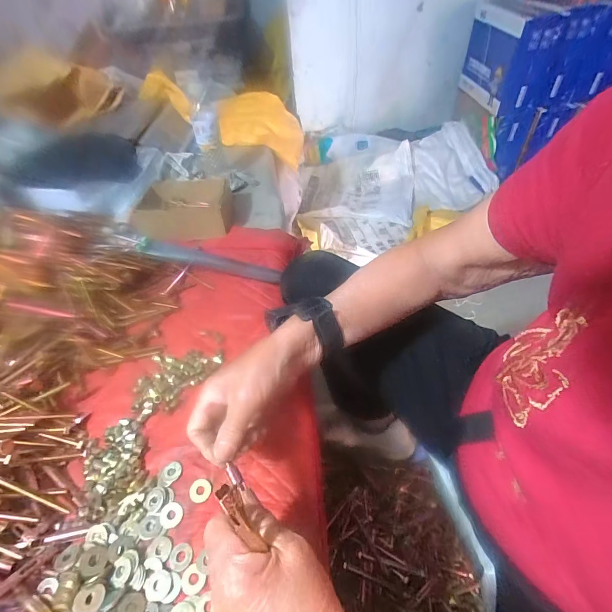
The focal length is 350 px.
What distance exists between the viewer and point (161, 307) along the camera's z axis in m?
0.56

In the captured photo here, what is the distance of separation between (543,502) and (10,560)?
457 mm

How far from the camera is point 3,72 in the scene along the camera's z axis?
1.18m

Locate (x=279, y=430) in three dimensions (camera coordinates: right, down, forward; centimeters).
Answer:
(-3.1, 14.3, 40.4)

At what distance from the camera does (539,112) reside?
1589 mm

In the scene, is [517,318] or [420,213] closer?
[517,318]

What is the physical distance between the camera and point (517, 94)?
61.34 inches

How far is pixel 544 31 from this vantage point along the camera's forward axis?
141.4 centimetres

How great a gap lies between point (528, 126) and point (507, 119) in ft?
0.38

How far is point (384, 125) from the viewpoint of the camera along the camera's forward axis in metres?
2.22

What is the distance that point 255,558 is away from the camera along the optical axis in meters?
0.23

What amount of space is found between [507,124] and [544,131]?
7.26 inches

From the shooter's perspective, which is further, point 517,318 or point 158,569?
point 517,318

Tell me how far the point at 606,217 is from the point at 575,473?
164mm

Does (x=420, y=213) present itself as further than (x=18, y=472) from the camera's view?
Yes

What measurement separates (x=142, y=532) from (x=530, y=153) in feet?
6.54

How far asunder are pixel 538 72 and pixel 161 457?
2.00 meters

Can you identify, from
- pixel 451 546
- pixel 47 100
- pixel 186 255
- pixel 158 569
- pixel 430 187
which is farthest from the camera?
pixel 430 187

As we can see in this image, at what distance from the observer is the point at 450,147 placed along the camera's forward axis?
1584 millimetres

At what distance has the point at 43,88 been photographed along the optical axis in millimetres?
1077

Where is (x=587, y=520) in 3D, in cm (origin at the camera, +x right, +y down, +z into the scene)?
(17.9, 13.6, 23.2)

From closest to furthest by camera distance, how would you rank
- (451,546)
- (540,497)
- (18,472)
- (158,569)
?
(540,497), (158,569), (18,472), (451,546)

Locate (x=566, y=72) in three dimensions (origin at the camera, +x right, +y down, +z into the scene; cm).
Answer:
(113.5, -102.0, 155.3)
